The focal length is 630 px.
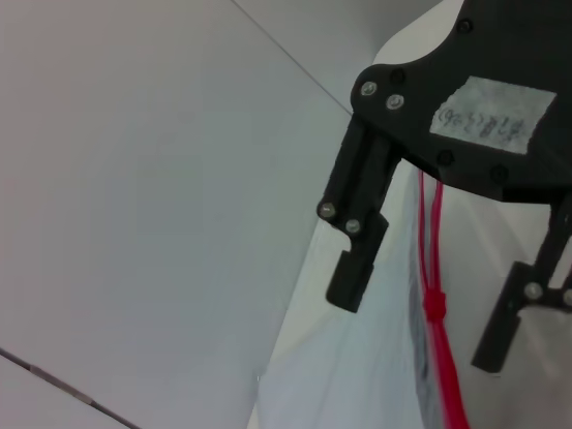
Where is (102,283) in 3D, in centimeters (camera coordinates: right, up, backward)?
(-12.0, -4.6, -41.0)

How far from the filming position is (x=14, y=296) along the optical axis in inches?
14.62

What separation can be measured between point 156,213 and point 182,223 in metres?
0.02

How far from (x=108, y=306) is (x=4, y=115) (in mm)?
138

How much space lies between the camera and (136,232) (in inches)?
17.18

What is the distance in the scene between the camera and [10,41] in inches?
16.18

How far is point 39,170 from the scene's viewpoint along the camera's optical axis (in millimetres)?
401

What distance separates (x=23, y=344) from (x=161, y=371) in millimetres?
95

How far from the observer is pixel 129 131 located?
1.488 feet

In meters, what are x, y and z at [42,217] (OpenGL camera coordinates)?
(-0.154, -0.002, -0.395)

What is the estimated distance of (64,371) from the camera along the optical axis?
38.0cm

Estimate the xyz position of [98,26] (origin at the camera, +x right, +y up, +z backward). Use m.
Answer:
(-0.136, 0.137, -0.459)

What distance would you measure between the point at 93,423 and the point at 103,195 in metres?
0.15

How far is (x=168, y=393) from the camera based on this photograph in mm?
423

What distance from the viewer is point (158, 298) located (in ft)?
1.43

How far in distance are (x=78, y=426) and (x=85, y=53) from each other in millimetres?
252

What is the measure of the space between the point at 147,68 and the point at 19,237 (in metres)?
0.17

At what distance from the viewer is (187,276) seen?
45.5cm
